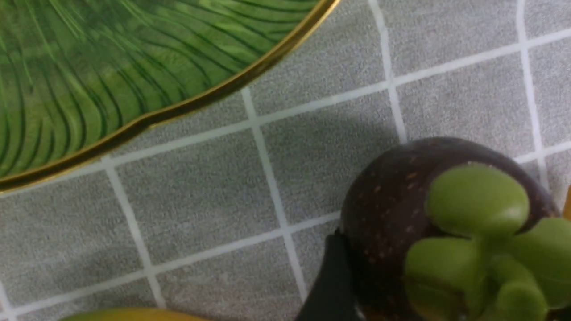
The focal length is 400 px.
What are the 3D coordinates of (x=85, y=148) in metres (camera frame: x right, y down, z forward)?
(-0.050, -0.005, 0.098)

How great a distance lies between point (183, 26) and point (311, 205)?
72 mm

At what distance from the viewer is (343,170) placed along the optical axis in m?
0.142

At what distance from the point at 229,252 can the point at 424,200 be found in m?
0.073

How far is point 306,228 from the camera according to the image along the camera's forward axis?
0.143 m

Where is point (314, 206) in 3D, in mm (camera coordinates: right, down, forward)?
(7, 14, 143)

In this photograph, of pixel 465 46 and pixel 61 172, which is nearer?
pixel 61 172

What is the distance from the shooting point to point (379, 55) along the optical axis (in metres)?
0.137

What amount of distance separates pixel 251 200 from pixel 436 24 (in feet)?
0.286

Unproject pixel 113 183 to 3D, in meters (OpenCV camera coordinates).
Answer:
(-0.060, 0.005, 0.134)

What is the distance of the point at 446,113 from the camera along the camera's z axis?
0.468 ft

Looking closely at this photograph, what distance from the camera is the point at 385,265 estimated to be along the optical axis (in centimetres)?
9.8

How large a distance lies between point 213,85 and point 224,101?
0.107 ft

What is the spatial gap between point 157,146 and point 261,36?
5.4 centimetres

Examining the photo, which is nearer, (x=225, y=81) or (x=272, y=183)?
(x=225, y=81)

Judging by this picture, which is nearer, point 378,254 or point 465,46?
point 378,254

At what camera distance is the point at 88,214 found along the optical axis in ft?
0.443

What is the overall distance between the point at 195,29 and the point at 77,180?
0.205 feet

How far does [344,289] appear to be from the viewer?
0.087 meters

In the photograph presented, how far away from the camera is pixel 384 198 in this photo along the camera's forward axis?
0.343 ft

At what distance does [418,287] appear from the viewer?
0.297ft
